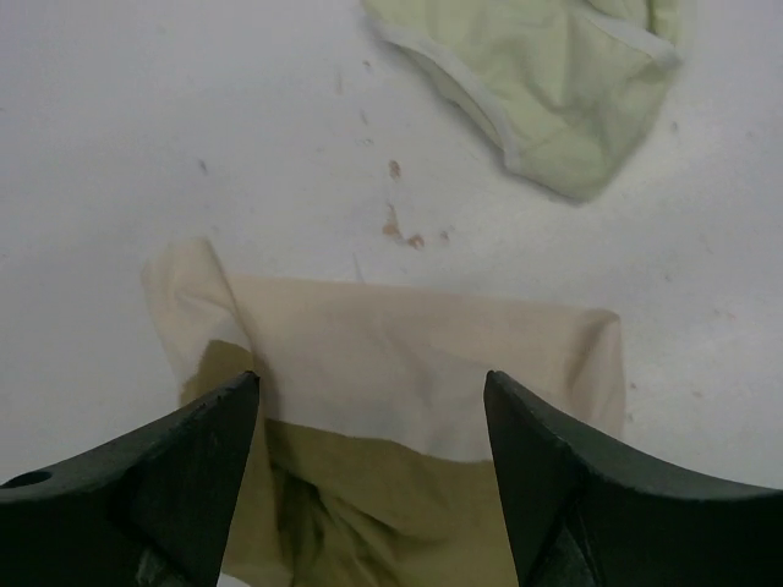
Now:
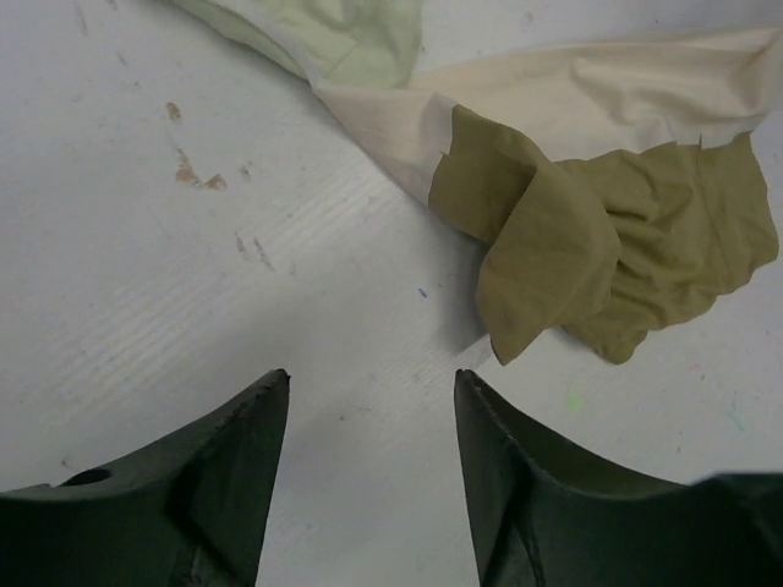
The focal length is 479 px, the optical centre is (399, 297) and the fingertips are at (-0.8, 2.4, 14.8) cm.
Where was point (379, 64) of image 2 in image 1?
[585, 154]
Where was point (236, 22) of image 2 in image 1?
[456, 88]
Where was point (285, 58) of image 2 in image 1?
[491, 129]
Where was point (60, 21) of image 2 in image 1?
[324, 81]
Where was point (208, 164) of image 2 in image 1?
[412, 222]
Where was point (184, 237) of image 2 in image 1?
[376, 286]
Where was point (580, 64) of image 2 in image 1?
out of view
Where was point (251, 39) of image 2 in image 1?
[467, 106]
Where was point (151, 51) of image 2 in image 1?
[388, 111]
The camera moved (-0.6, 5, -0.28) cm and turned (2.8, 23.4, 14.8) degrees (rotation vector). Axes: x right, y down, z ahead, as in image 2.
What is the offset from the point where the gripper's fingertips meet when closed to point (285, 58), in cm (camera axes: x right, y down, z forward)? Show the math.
In image 1: (491, 129)
Lens distortion: small
Without the rotation = (491, 129) rotated by (-2.8, -23.4, -14.8) degrees = (251, 159)
Disparity in y = 159 − 58 = 101 px
Pixels from centre = 159 − 297 = -138 px
Depth = (focal length × move down − pixels from centre × move ahead) / disparity = (479 × 5 − (-138) × (-0.28)) / 101 = (2395 − 38.64) / 101 = 2356.36 / 101 = 23.3 cm
Right of the camera = (x − centre x) × depth / focal length = (285 − 399) × 23.3 / 479 = -5.5 cm
Down from the camera = (y − centre y) × depth / focal length = (58 − 297) × 23.3 / 479 = -11.6 cm
Offset = (right, down, depth) − fingertips = (-5.5, -11.6, 23.3) − (-0.8, 2.4, 14.8) = (-4.7, -14.0, 8.5) cm
Between the fingers? no
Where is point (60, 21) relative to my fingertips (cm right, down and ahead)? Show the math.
In image 1: (324, 81)
Lens distortion: small
Without the rotation = (324, 81) rotated by (-2.8, -23.4, -14.8) degrees = (39, 129)
Disparity in y = 129 − 21 = 108 px
Pixels from centre = 129 − 297 = -168 px
Depth = (focal length × move down − pixels from centre × move ahead) / disparity = (479 × 5 − (-168) × (-0.28)) / 108 = (2395 − 47.04) / 108 = 2347.96 / 108 = 21.7 cm
Right of the camera ≈ -15.5 cm
Down from the camera ≈ -12.6 cm
Offset = (right, down, depth) − fingertips = (-15.5, -12.6, 21.7) − (-0.8, 2.4, 14.8) = (-14.7, -15.0, 6.9) cm
Between the fingers? no
